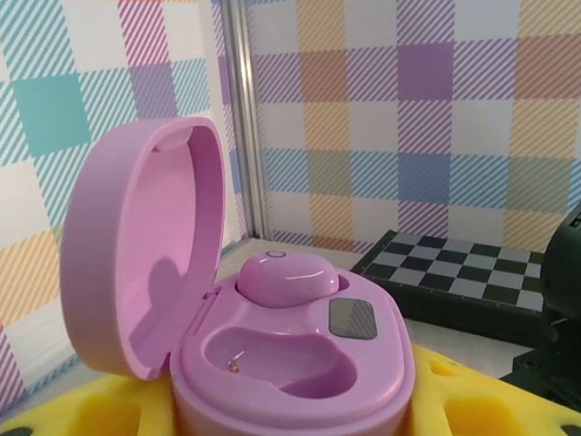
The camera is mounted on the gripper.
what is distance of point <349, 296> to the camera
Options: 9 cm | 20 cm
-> 9 cm
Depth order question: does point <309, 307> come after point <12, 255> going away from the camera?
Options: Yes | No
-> No
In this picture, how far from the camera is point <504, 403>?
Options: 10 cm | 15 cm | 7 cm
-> 7 cm
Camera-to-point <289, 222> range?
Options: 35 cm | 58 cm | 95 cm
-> 95 cm
